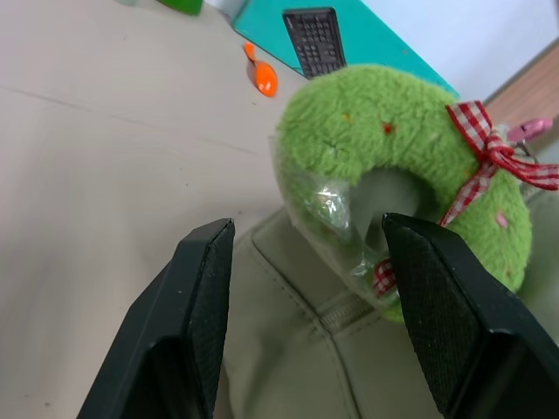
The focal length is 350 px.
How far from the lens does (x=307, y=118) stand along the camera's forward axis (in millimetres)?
98

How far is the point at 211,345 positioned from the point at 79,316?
0.358 ft

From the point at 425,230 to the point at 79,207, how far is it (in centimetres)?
17.7

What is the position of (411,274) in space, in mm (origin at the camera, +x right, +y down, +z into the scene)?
(32, 16, 85)

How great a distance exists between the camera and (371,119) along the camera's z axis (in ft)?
0.316

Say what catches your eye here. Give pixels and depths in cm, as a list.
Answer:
- plush keychain (410, 182): 10.4 cm

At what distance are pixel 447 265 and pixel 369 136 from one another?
0.042 meters

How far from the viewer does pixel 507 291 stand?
0.206 ft

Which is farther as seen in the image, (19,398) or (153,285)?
(19,398)

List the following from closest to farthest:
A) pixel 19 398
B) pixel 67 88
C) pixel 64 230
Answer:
1. pixel 19 398
2. pixel 64 230
3. pixel 67 88

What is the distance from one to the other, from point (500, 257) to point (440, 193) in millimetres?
25

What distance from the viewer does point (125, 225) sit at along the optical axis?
0.195m

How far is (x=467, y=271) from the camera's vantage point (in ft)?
0.220

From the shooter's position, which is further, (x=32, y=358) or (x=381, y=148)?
(x=32, y=358)

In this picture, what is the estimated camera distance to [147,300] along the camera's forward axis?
6.6 centimetres

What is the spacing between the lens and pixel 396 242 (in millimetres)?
95

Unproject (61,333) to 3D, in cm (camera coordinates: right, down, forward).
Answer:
(-9.1, 5.1, 14.0)

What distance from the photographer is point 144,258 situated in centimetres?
18.9
